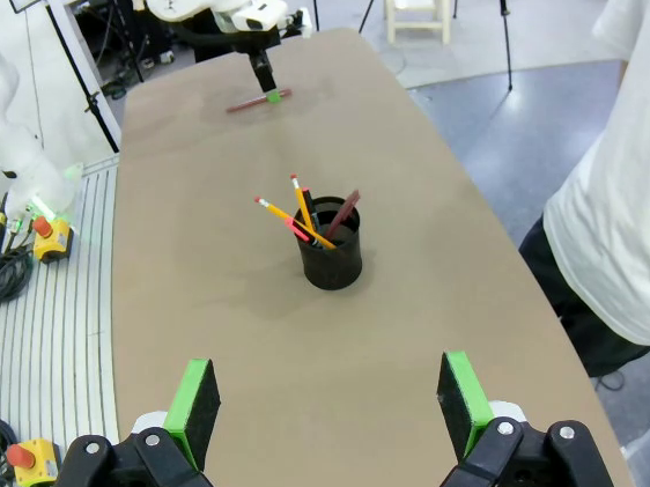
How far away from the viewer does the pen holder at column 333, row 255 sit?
51 centimeters
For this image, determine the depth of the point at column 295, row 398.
48 centimeters
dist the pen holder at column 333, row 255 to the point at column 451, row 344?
19 centimeters
